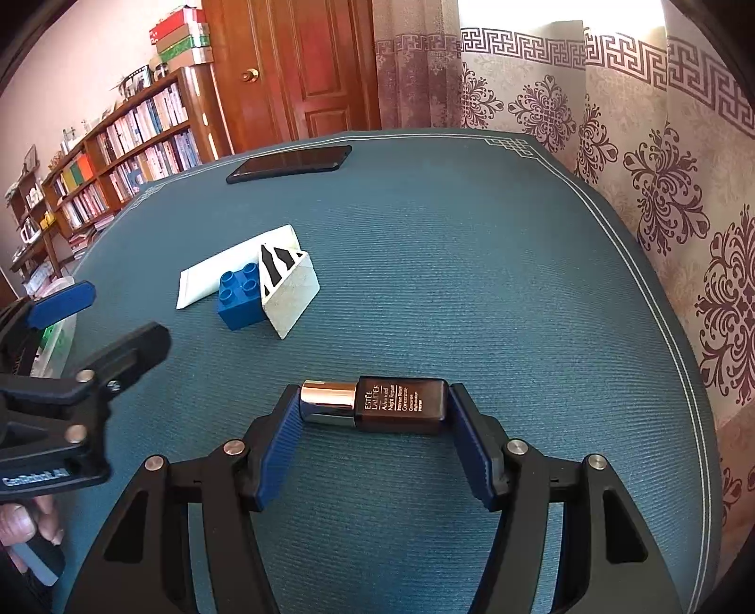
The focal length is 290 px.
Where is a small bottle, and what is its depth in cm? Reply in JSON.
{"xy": [373, 404], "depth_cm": 10.7}
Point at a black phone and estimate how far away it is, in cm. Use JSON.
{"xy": [315, 158], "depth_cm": 31.8}
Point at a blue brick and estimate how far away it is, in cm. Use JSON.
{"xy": [239, 299], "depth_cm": 15.3}
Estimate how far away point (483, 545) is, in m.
0.080
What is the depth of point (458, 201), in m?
0.231
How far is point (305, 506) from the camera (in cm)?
9.9
